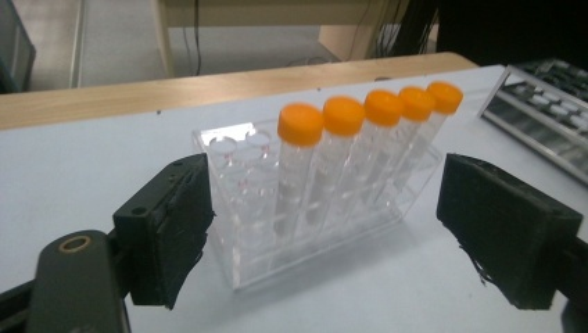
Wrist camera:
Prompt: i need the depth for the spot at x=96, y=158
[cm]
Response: Approximately 26.3 cm.

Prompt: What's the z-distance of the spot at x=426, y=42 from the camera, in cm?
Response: Looks like 147.8 cm.

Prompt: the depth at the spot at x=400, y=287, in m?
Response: 0.213 m, roughly.

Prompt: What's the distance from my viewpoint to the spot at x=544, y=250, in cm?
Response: Looks like 6.7 cm.

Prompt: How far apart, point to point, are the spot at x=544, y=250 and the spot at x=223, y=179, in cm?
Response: roughly 14.1 cm

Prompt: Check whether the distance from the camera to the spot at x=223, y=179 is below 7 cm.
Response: no

